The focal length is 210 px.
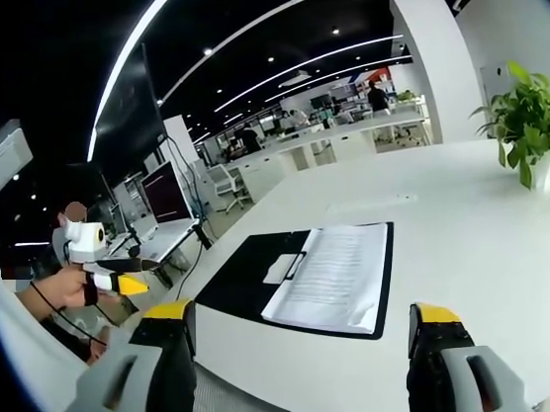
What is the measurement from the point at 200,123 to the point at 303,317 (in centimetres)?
592.4

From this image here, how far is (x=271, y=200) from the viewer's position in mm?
1022

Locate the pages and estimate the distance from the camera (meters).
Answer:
(334, 270), 0.400 meters

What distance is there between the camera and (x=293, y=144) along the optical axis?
3.008m

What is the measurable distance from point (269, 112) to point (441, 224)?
576.6cm

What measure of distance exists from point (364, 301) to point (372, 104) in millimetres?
4696

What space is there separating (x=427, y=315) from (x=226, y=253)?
674 millimetres

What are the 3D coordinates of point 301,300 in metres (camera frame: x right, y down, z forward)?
(0.046, 0.177, 0.360)

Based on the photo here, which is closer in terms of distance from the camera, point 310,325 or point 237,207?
point 310,325

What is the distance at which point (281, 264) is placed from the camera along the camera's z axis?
0.517 meters

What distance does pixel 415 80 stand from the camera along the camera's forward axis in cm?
451.7

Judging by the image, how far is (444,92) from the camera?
5.379ft

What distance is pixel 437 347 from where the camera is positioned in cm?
6.5

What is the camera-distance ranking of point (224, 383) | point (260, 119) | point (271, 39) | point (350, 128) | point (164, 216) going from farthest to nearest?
point (260, 119)
point (271, 39)
point (350, 128)
point (164, 216)
point (224, 383)

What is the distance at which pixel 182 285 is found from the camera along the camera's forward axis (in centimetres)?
62.6

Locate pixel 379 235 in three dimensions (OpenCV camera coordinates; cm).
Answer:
(24.3, 6.8, 44.2)

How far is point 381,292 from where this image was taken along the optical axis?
0.992 ft

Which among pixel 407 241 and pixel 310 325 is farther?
pixel 407 241
